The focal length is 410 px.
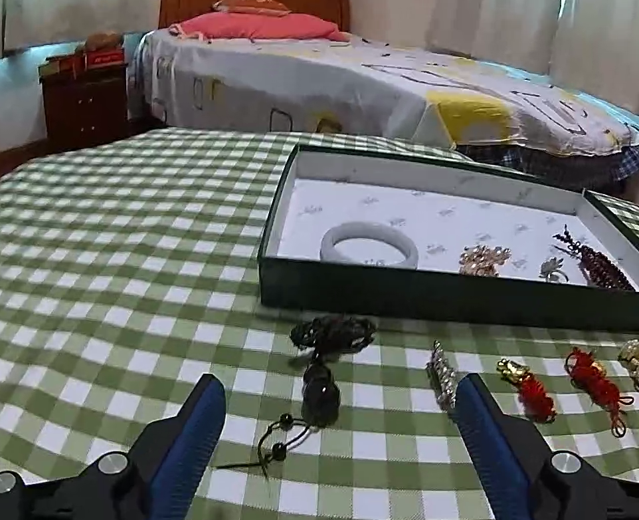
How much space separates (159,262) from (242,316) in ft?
0.272

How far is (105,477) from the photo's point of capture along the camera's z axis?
6.4 centimetres

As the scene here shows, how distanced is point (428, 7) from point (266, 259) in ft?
8.180

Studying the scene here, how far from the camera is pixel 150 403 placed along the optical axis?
172 millimetres

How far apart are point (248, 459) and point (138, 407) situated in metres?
0.059

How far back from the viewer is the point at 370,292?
0.229m

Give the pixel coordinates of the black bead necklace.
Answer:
[321, 399]

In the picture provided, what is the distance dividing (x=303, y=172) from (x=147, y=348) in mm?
255

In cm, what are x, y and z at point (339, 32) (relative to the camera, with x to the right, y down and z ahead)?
(9.8, -132.9, 212.8)

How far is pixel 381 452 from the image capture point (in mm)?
162

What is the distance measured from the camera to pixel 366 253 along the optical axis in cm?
29.6

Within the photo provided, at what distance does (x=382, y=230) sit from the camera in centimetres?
31.0

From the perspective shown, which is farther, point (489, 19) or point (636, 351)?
point (489, 19)

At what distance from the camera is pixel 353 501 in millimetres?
141

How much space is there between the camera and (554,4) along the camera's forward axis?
1.411m

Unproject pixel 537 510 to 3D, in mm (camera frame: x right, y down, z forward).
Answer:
(40, 47, 58)

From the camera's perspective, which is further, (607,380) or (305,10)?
(305,10)
